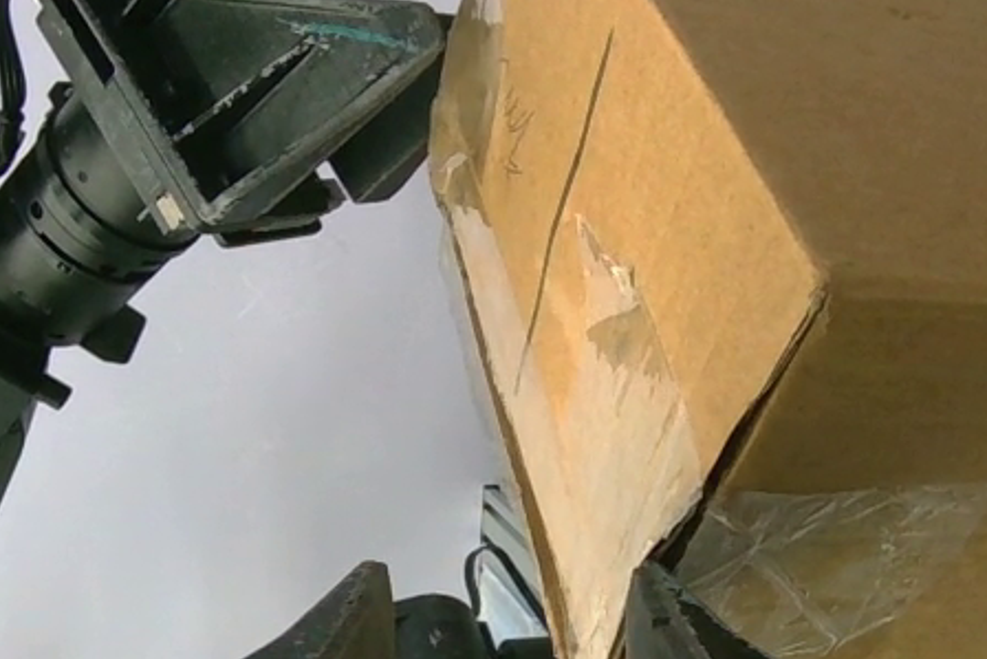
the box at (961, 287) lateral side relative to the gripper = Right.
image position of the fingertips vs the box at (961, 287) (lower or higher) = Lower.
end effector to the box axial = 0.6 cm.
